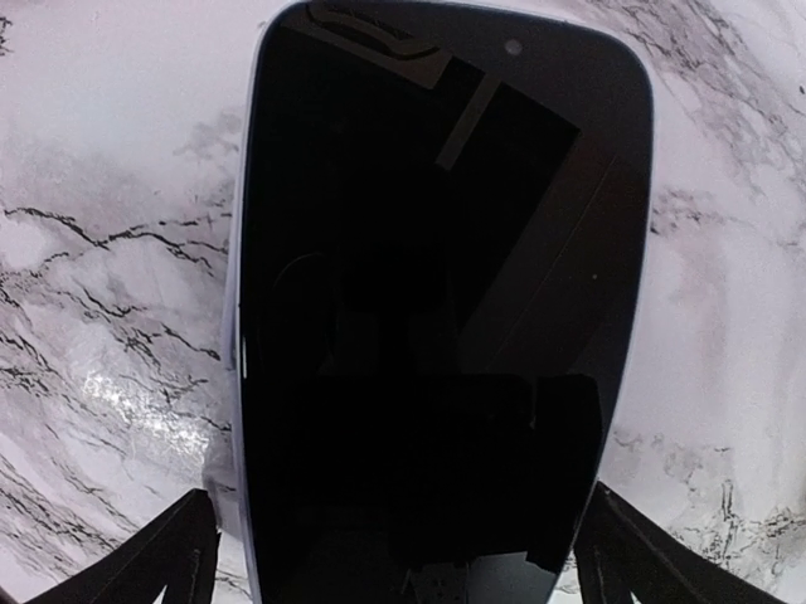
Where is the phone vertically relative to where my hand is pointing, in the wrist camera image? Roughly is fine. 3 inches up
